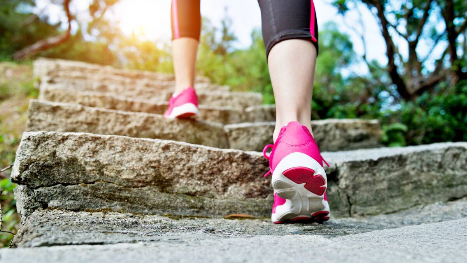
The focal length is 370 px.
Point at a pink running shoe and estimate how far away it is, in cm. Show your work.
Position in the image: (297, 177)
Endpoints: (291, 121), (303, 221)
Size in the image = √((303 - 291)² + (221 - 121)²) = 101 px
True size ≈ 18.9 cm
Distance from the camera = focal length × true size / size in the image = 370 × 18.9 / 101 = 69.2 cm
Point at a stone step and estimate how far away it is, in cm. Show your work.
Position in the image: (194, 135)
Endpoints: (28, 119), (379, 138)
Size in the image = √((379 - 28)² + (138 - 119)²) = 352 px
True size ≈ 99.2 cm
Distance from the camera = focal length × true size / size in the image = 370 × 99.2 / 352 = 104.3 cm
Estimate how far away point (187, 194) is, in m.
0.78
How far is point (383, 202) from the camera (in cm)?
91.1
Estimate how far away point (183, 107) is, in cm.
100.3
